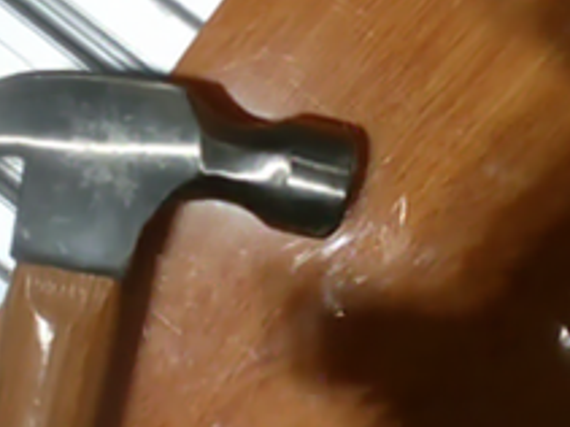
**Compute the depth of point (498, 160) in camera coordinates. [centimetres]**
Looking through the camera, point (498, 160) is about 32.9 centimeters away.

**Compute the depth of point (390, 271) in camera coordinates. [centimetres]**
Looking through the camera, point (390, 271) is about 33.4 centimeters away.

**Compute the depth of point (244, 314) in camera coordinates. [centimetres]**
Looking through the camera, point (244, 314) is about 33.8 centimeters away.

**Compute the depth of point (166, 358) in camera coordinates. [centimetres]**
Looking through the camera, point (166, 358) is about 34.1 centimeters away.

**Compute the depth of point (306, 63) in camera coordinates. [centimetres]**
Looking through the camera, point (306, 63) is about 33.0 centimeters away.

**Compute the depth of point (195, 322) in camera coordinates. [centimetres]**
Looking through the camera, point (195, 322) is about 33.9 centimeters away.

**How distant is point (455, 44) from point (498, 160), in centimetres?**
As the crow flies, point (498, 160) to point (455, 44) is 3.3 centimeters.

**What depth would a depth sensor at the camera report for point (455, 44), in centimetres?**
The depth at point (455, 44) is 32.7 centimeters.

